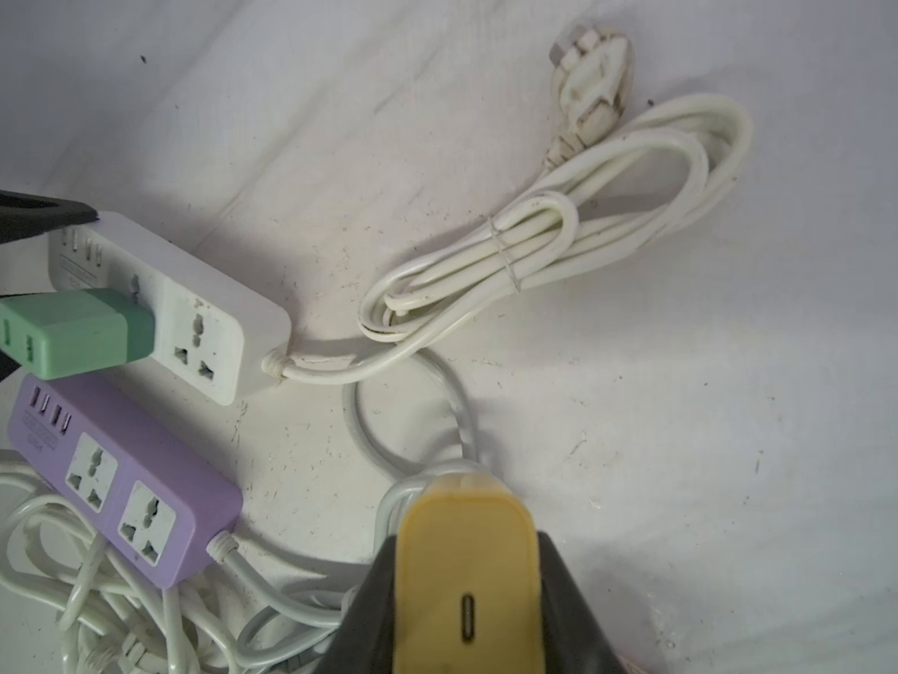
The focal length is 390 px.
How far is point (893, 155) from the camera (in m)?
0.155
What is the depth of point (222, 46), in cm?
24.7
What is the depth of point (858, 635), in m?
0.155
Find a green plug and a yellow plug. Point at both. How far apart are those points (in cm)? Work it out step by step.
Green plug: at (73, 340), depth ~ 17.7 cm
Yellow plug: at (467, 596), depth ~ 7.4 cm
Gap in the image plane ~ 18.7 cm
Depth gap = 17.7 - 7.4 = 10.3 cm
Distance = sqrt(gap in the image plane**2 + depth gap**2) = sqrt(18.7**2 + 10.3**2) = 21.3 cm
